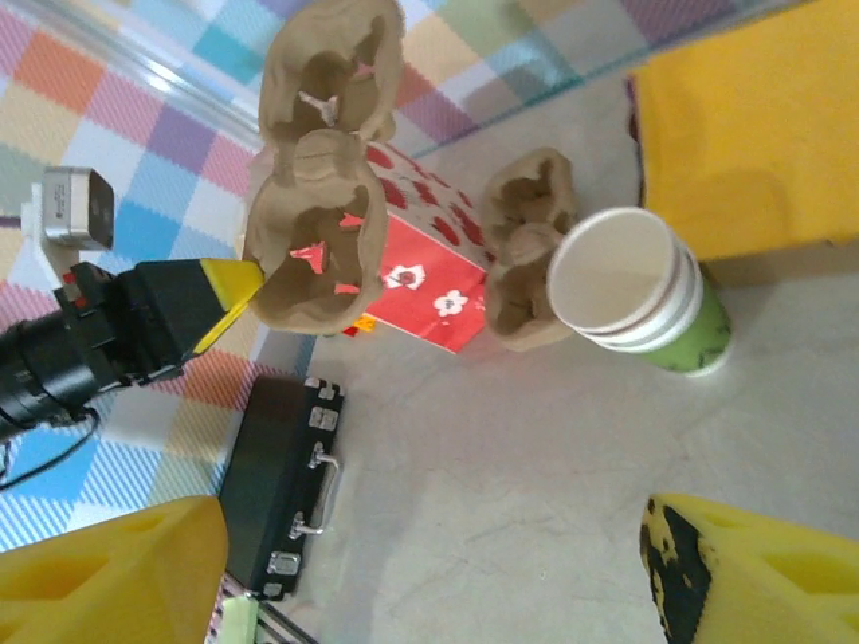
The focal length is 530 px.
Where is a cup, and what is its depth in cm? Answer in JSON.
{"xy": [627, 285], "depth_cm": 32.7}
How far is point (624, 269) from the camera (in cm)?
33.4
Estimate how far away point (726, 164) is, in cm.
41.9
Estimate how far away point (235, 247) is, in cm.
89.8
